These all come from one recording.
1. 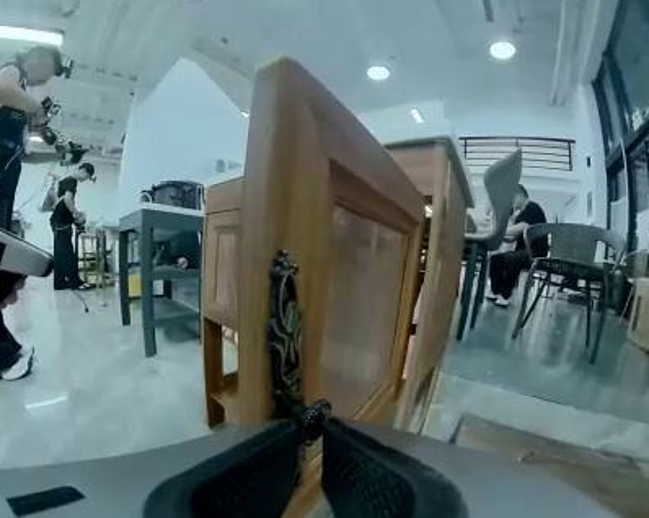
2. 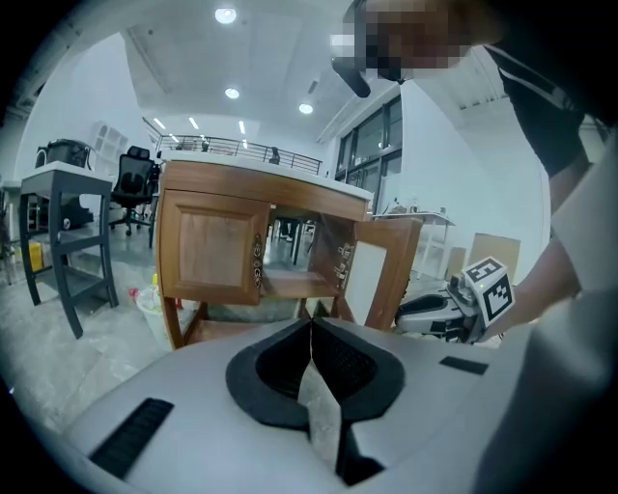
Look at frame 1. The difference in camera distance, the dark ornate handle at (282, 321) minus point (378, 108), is -567.8 cm.
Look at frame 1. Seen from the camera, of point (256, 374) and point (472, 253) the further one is point (472, 253).
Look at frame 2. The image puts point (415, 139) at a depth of 205.6 cm.
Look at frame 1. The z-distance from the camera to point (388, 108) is 568.5 cm.
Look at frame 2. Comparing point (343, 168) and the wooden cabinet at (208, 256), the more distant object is point (343, 168).
